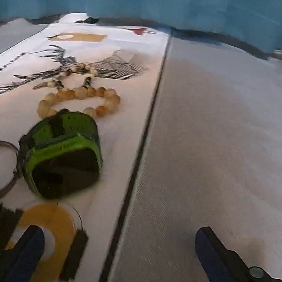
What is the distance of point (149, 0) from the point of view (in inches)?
15.45

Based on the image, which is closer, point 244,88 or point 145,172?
point 145,172

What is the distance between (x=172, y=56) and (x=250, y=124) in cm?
18.0

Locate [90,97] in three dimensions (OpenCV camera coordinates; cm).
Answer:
(-5.1, -4.5, 21.1)

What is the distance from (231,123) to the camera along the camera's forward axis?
20.4 centimetres

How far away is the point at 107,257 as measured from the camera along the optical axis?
0.331 ft

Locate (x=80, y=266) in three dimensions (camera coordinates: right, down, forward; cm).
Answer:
(-3.1, 6.6, 9.5)

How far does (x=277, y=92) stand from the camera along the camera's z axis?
0.297 m

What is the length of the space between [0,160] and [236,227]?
0.592 ft

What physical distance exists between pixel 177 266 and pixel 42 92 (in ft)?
0.703

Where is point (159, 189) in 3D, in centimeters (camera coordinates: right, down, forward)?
(1.2, 3.2, 13.8)

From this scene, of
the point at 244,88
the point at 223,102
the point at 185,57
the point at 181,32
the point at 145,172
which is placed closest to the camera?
the point at 145,172

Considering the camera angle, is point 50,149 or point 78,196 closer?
point 50,149

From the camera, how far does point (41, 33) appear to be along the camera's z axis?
418 millimetres

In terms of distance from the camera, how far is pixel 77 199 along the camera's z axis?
0.125 m

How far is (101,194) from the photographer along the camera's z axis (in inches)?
5.13

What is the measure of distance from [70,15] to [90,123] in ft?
1.715

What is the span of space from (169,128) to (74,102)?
3.80 inches

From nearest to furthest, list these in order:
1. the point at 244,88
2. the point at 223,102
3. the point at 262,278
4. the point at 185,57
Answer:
the point at 262,278, the point at 223,102, the point at 244,88, the point at 185,57

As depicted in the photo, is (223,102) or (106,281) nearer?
(106,281)

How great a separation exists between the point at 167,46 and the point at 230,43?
0.209 metres

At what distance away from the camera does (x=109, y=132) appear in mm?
174

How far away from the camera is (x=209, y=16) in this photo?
0.375 meters
